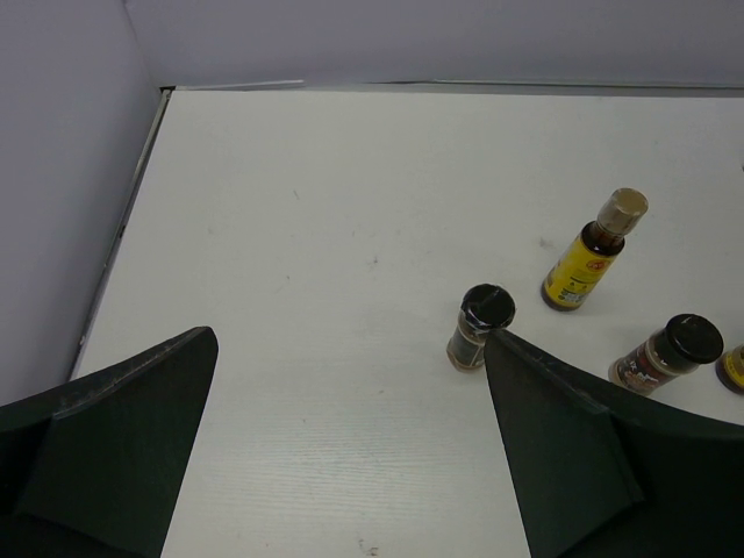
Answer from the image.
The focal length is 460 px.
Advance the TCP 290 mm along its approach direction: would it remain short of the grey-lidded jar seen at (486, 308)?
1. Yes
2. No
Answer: 2
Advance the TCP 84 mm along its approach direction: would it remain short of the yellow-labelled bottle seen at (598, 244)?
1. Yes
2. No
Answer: 1
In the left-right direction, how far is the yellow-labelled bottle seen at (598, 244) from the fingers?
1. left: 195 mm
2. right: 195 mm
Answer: 2
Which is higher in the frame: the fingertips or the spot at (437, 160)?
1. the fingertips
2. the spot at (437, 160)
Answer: 2
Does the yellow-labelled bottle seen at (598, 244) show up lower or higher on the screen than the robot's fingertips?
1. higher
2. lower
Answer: 1
